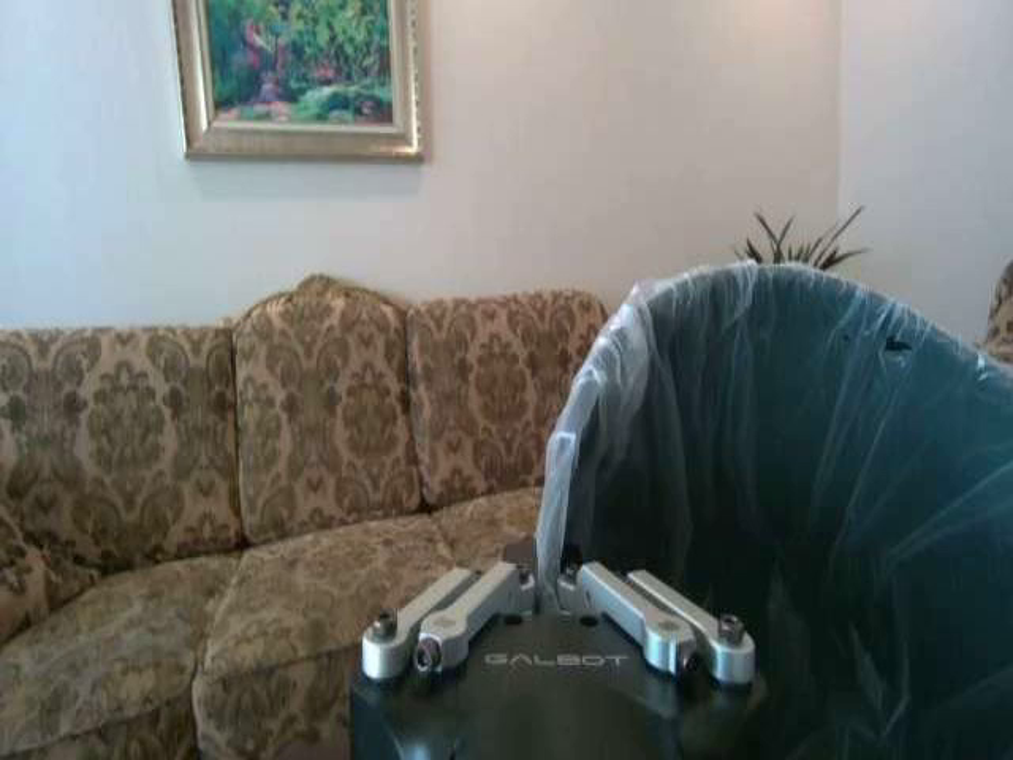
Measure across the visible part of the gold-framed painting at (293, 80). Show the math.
Actual size ≈ 77.2 cm
Endpoints: (181, 80), (418, 80)
Apparent size = 418 − 181 = 237 px
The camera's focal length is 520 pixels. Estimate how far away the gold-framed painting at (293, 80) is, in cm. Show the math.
Depth = focal length × actual size ÷ apparent size = 520 × 77.2 ÷ 237 = 169.4 cm
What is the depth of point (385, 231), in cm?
191.9
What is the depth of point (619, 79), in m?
2.192
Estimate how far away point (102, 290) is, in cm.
163.9
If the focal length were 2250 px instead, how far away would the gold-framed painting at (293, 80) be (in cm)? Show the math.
Depth = focal length × actual size ÷ apparent size = 2250 × 77.2 ÷ 237 = 732.9 cm
